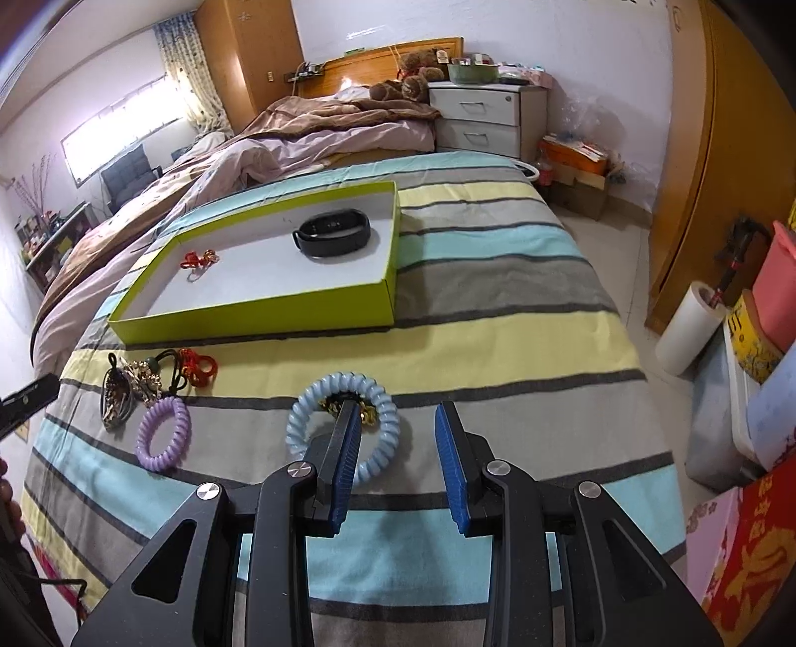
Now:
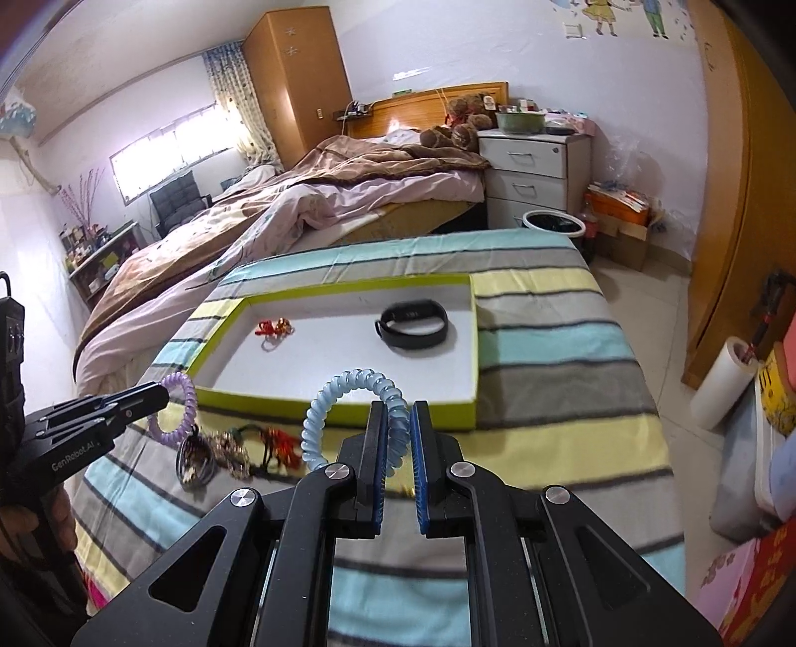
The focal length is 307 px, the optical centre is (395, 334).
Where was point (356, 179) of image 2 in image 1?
[302, 132]
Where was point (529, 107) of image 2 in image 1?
[484, 61]
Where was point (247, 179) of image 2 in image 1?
[197, 148]
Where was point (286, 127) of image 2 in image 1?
[236, 92]
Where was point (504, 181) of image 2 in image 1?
[454, 130]
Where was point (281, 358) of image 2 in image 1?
[204, 284]
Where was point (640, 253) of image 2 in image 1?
[597, 202]
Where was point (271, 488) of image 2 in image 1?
[180, 413]
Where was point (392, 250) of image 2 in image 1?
[324, 179]
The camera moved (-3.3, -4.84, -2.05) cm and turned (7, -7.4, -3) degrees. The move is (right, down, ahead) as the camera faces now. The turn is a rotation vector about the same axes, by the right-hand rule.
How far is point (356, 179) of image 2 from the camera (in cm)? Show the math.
Same point in image 1: (302, 132)
Lens distortion: too large to triangulate
Estimated depth ~ 101.4 cm
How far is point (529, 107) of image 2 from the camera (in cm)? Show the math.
Same point in image 1: (484, 61)
Lens distortion: too large to triangulate
Estimated depth ~ 114.6 cm
